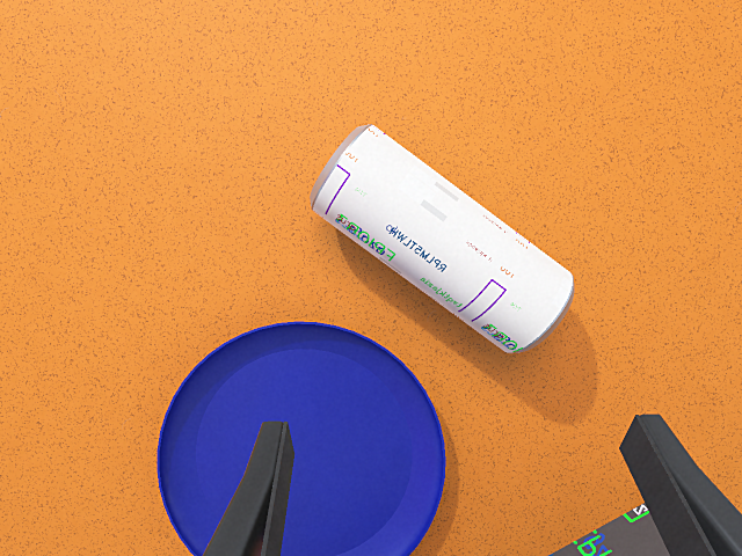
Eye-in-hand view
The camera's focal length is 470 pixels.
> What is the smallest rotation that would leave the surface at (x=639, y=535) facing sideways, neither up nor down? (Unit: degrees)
0°
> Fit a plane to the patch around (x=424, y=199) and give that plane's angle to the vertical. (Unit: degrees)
72°
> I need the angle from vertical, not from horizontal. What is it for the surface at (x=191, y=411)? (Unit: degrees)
67°
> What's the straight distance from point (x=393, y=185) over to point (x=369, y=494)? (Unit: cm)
17.9 cm
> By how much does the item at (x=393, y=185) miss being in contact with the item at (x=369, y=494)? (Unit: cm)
3.8 cm
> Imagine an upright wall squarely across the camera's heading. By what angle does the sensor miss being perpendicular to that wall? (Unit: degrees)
3°
